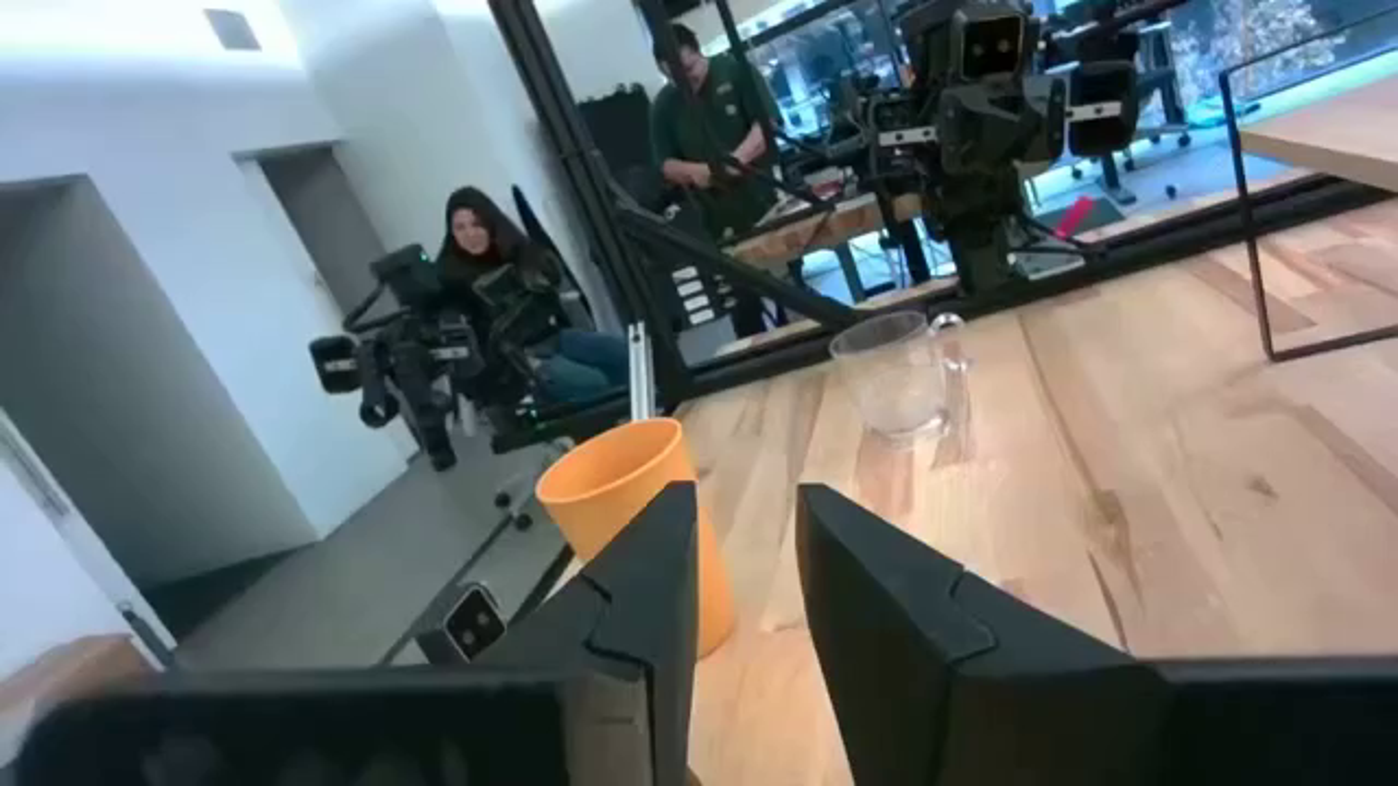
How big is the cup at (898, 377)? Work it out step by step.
True size ≈ 10.5 cm
Endpoints: (870, 320), (926, 433)
Apparent size = √((926 - 870)² + (433 - 320)²) = 126 px
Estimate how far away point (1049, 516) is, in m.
0.395
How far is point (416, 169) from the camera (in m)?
3.870
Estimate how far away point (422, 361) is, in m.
0.867
